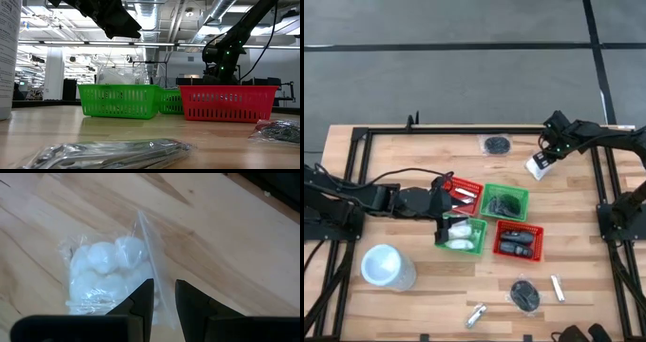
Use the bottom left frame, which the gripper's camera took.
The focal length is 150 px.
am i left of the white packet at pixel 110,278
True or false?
false
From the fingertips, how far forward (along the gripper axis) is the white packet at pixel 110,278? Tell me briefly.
The approach-axis offset between the TCP and the white packet at pixel 110,278 is 2.5 cm.
